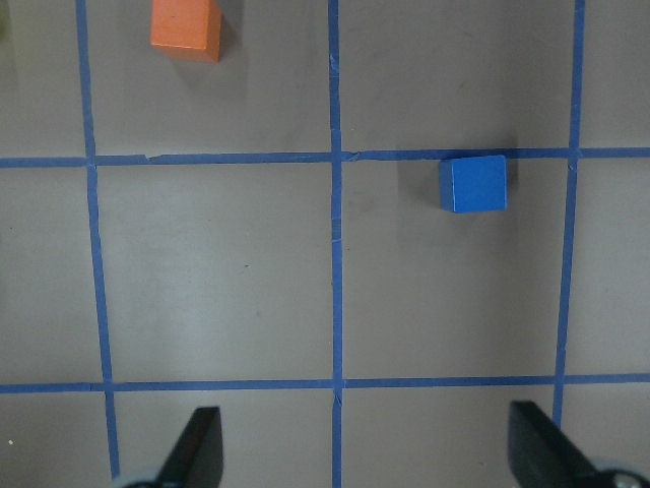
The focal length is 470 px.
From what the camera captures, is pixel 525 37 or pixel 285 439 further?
pixel 285 439

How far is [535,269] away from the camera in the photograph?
1.609 feet

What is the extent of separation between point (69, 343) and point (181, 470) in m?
0.462

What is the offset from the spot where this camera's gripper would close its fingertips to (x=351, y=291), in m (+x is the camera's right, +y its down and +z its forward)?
(0.011, -0.007, 0.333)

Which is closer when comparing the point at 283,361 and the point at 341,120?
the point at 341,120

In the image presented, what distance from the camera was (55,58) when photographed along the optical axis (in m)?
0.458

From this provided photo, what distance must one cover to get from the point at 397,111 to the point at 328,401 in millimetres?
313

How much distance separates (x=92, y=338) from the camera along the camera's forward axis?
1.634 feet

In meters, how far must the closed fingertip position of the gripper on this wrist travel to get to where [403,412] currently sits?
0.380

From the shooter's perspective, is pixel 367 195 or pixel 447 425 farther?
pixel 447 425

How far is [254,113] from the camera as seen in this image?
0.467 metres

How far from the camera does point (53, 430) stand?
51.2 centimetres

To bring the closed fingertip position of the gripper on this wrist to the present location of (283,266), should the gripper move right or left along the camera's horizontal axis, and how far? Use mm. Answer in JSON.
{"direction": "left", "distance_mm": 60}

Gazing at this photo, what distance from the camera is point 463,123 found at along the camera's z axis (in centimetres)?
46.9

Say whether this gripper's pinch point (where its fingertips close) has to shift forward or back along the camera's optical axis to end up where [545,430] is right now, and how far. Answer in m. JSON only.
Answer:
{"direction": "back", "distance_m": 0.036}

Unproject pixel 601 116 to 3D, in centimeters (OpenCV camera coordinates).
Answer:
(27.1, -12.5, 46.9)

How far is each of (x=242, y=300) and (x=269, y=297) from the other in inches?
1.14

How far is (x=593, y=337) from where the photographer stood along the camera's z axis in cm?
50.1

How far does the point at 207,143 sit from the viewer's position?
18.52 inches

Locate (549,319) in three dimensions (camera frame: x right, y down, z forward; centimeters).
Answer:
(23.3, 8.4, 49.8)

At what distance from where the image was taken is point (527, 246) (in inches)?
19.17

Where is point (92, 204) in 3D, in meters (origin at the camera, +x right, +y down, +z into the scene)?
(-0.243, -0.037, 0.478)

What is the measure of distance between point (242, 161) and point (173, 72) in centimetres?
10.8

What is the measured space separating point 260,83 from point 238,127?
0.048m

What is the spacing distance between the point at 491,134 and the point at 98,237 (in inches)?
16.28
